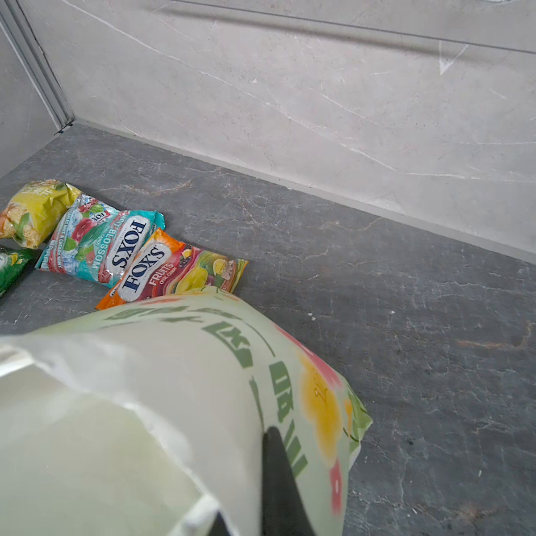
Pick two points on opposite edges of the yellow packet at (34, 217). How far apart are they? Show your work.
Real size ≈ 8.2 cm
Edge pixels: (12, 197), (51, 233)
Apparent size = √((51 - 12)² + (233 - 197)²) = 53 px
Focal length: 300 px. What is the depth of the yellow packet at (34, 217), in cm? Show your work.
Distance = focal length · real size / apparent size = 300 · 8.2 / 53 = 46.4 cm
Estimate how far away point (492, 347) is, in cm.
36.8
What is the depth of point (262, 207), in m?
0.505
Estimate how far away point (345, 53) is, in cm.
37.8
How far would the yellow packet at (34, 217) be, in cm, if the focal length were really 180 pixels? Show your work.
Distance = focal length · real size / apparent size = 180 · 8.2 / 53 = 27.8 cm
